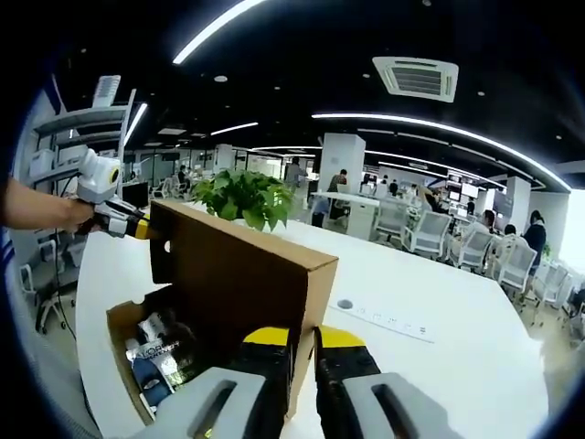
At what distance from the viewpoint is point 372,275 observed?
622 millimetres

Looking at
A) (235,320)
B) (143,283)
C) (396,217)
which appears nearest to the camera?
(235,320)

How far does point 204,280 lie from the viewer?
222mm

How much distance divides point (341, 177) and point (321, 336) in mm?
5321

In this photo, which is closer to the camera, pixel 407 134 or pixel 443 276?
pixel 443 276

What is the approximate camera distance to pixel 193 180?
533.4 centimetres

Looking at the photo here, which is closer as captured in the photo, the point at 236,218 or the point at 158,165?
the point at 236,218

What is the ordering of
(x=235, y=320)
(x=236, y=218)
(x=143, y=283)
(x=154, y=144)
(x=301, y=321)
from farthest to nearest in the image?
(x=154, y=144) > (x=236, y=218) > (x=143, y=283) > (x=235, y=320) > (x=301, y=321)

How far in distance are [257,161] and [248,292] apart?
19.867ft

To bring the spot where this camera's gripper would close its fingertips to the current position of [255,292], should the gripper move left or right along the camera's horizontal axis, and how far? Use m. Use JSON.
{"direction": "left", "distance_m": 0.054}

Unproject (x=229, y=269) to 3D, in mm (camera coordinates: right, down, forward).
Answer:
(-73, 34, 184)

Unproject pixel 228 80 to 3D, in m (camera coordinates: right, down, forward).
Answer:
(-1.255, -2.667, 2.323)

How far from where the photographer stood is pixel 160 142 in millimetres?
4574

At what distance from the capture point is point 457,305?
0.438 m

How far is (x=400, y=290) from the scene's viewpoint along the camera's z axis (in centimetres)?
53.5

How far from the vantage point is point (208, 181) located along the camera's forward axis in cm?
63.4

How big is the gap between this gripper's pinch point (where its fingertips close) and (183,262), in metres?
0.229

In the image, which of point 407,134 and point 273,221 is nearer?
point 273,221

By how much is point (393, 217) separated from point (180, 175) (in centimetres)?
612.6

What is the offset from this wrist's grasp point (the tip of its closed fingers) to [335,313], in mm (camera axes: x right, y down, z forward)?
(68, 126, 297)

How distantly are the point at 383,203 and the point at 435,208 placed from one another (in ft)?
3.251

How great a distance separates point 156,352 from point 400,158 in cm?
688.0

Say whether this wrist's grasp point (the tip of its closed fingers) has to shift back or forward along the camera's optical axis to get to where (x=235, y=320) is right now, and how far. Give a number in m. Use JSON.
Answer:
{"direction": "forward", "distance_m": 0.071}

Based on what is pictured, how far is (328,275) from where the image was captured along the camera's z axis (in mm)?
112

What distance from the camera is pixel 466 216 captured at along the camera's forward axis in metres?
2.312

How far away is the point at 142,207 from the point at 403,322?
9.607ft

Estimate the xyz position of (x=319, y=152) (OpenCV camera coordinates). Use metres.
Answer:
(0.532, -2.602, 5.609)
